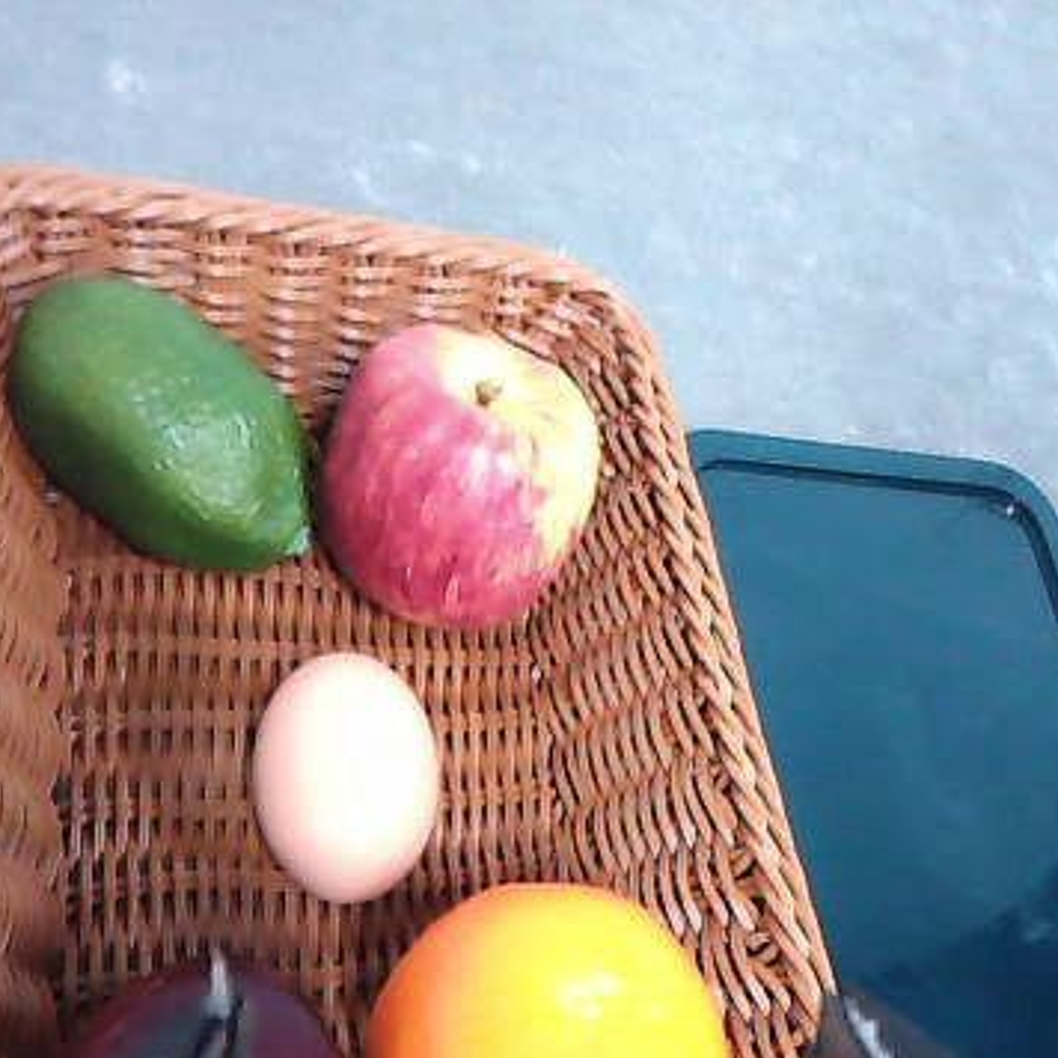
Q1. If this image were shown on a transparent display and viewed from its front, is the green fruit at (147, 414) to the left or right of the orange at (545, 1029)?
A: right
B: left
A1. B

Q2. From the camera's view, can you rule out the green fruit at (147, 414) being to the left of the egg at (346, 768)?
A: yes
B: no
A2. B

Q3. Spin the picture a full turn in its own plane. Which side of the egg at (346, 768) is the orange at (545, 1029) on then, left or right?
A: left
B: right
A3. B

Q4. If you rotated this photo by 180 degrees, would the orange at (545, 1029) be the higher of the two, compared with the apple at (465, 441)?
A: no
B: yes
A4. B

